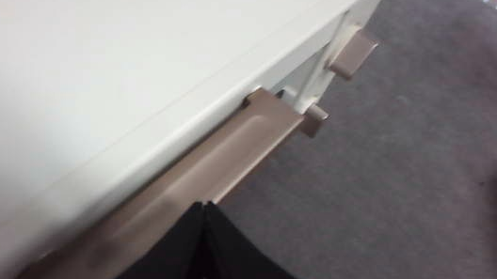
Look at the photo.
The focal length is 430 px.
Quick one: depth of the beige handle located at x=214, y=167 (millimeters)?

174 mm

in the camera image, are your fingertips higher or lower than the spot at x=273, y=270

Higher

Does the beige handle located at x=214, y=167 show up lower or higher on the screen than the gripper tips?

Higher

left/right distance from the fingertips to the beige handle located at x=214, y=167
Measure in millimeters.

Right 4 mm

